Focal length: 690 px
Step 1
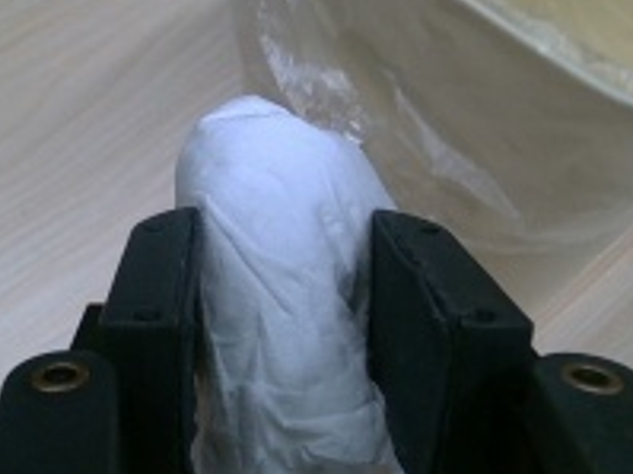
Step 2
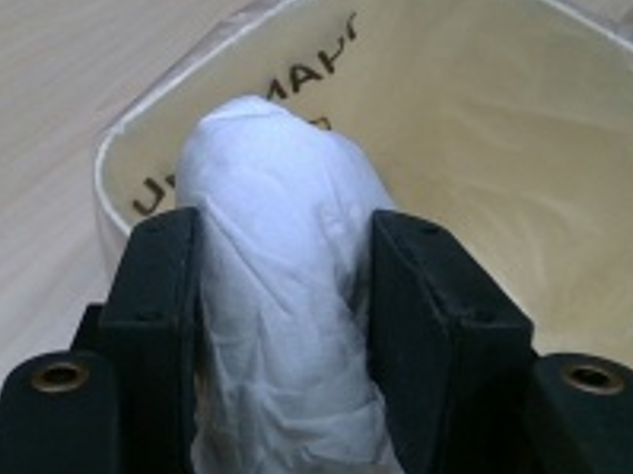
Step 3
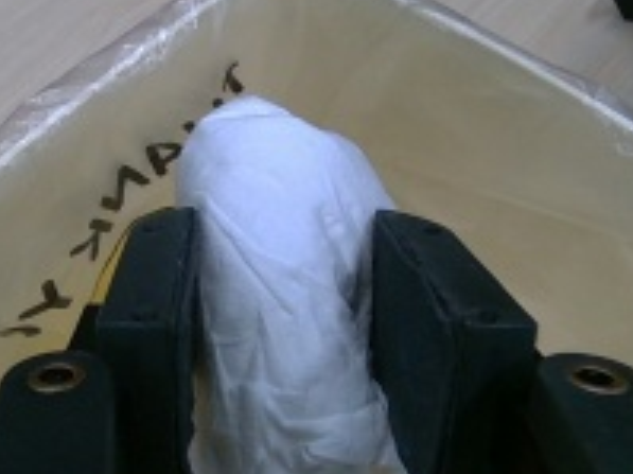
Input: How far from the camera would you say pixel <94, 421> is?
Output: 0.063 m.
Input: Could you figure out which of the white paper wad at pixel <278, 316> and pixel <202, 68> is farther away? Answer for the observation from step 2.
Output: That would be pixel <202, 68>.
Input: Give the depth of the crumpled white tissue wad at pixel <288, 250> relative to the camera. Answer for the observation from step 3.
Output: Somewhere near 0.107 m.
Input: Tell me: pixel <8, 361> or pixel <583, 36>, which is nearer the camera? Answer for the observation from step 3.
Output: Pixel <8, 361>.
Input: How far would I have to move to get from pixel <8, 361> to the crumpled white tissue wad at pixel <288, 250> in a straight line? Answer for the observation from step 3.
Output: My estimate is 0.090 m.
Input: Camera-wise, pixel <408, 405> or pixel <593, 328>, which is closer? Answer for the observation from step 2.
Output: Pixel <408, 405> is the nearer one.
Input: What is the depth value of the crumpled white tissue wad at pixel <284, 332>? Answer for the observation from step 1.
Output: I'd estimate 0.099 m.
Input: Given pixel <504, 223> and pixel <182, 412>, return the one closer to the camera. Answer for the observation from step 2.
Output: Pixel <182, 412> is nearer the lens.
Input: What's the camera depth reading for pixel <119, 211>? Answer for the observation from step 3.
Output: Depth: 0.172 m.
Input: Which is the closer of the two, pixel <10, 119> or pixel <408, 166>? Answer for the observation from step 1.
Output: Pixel <408, 166> is closer.
